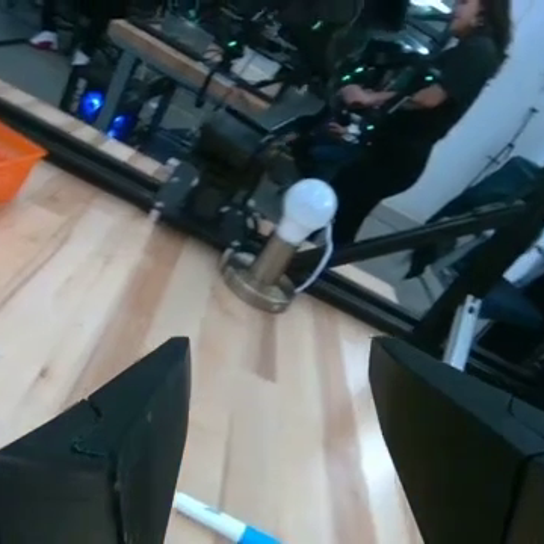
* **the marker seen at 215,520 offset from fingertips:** 2.7 cm left, then 19.8 cm down, then 14.4 cm forward
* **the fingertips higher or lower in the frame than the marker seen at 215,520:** higher
